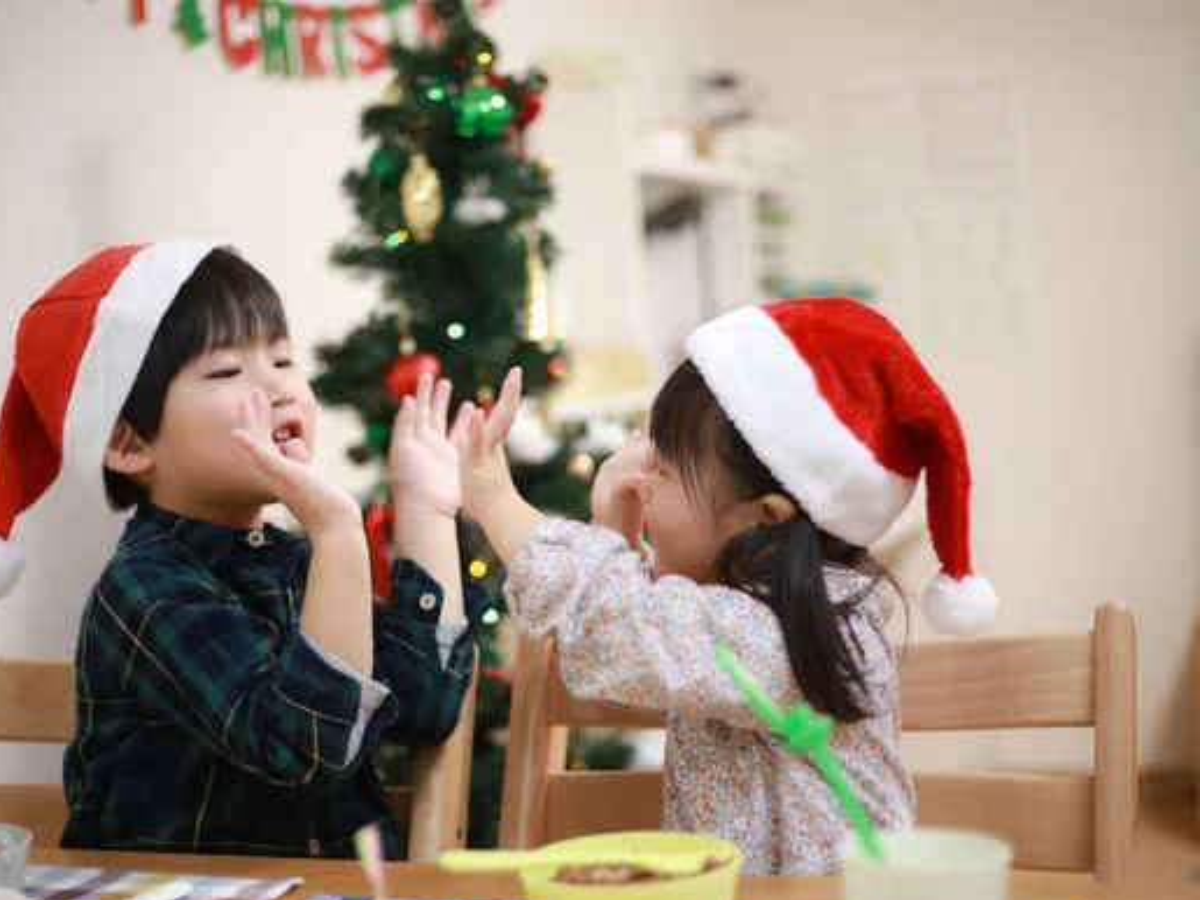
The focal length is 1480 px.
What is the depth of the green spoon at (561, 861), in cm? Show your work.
Edges: (439, 857), (717, 862)
Physical span across the view ≈ 13.4 cm
Span in the image = √((717 - 439)² + (862 - 857)²) = 278 px
Distance = focal length × physical span / span in the image = 1480 × 13.4 / 278 = 71.3 cm
